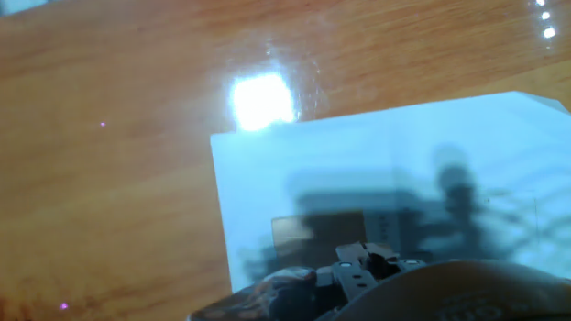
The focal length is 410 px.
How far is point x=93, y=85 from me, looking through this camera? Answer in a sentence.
The z-distance from the camera to point x=93, y=85 is 346 mm.

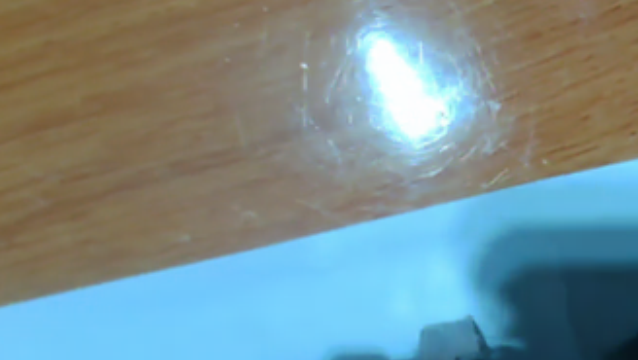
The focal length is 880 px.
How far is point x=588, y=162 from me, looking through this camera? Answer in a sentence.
The z-distance from the camera to point x=588, y=162 is 206 mm.

